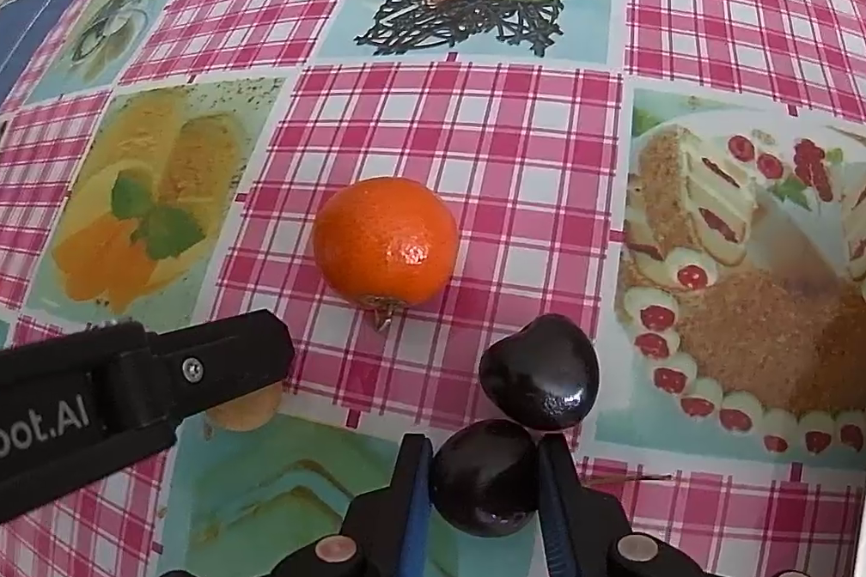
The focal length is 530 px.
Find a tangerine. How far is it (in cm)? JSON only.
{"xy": [387, 238], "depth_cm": 12.0}
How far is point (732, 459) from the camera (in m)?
0.122
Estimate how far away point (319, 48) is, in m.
0.187
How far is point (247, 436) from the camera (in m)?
0.142
